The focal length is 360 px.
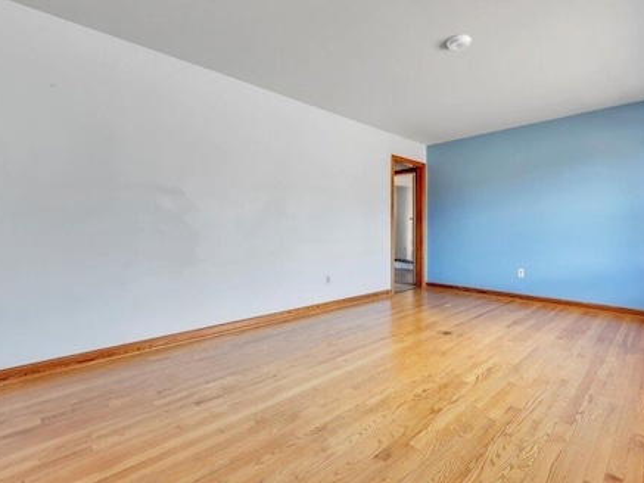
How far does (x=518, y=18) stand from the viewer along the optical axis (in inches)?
79.8

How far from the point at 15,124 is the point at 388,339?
287 cm

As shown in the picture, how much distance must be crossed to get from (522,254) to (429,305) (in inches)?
54.7

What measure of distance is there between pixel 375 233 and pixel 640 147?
9.97ft

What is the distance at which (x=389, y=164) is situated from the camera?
4.81m

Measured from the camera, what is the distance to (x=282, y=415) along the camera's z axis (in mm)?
1823

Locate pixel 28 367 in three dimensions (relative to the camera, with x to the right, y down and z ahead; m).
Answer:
(-1.75, 0.76, 2.47)

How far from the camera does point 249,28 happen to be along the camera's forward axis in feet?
7.95

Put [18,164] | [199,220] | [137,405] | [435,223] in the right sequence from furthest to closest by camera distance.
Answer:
[435,223], [199,220], [18,164], [137,405]

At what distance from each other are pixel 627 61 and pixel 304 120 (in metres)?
2.88

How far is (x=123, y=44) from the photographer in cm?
274

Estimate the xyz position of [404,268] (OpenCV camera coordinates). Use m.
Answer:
(1.74, 0.55, 7.19)

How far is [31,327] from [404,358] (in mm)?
2359

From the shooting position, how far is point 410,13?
209cm

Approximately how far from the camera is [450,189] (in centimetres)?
502

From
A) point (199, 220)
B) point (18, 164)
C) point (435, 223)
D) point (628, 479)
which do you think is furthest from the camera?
point (435, 223)

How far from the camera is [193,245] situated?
3.11 m

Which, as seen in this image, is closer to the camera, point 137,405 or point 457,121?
point 137,405

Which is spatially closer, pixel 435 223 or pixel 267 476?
pixel 267 476

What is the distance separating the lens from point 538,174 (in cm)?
404

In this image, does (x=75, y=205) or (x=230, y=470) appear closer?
(x=230, y=470)

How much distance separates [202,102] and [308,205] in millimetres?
1394

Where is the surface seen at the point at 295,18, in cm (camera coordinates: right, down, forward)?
(-15, -140, 225)
